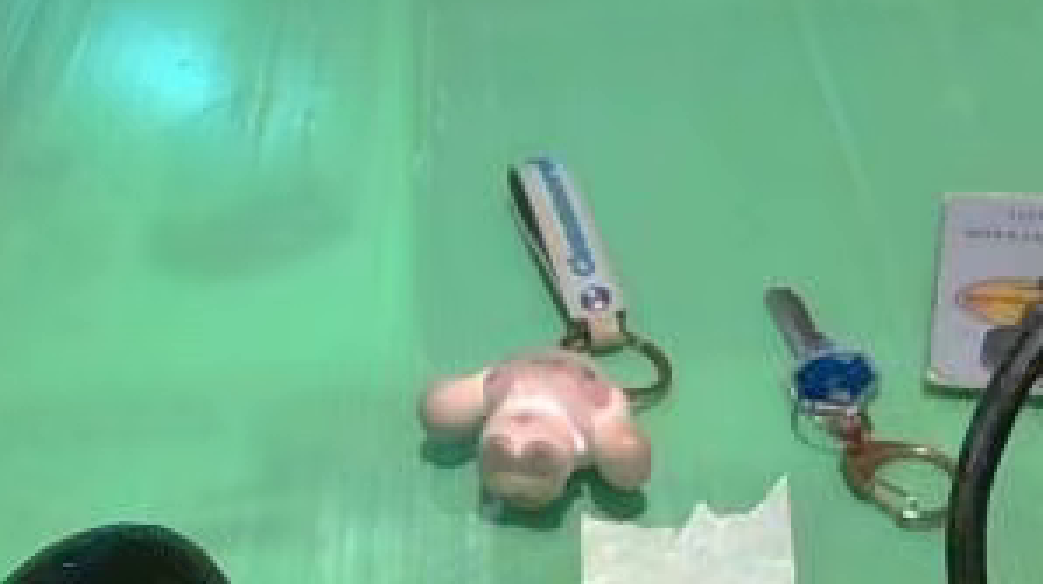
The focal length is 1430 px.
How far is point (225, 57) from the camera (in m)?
0.468
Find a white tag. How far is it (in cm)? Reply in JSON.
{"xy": [551, 211], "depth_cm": 38.0}
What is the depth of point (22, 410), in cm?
35.2
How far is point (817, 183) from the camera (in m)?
0.395
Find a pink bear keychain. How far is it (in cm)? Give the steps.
Position in the image: (544, 417)
Edges: (523, 358), (548, 506)
Size in the image = √((548 - 523)² + (506 - 358)²) = 150 px
Actual size ≈ 3.3 cm
Distance = focal length · actual size / size in the image = 1430 · 3.3 / 150 = 31.5 cm
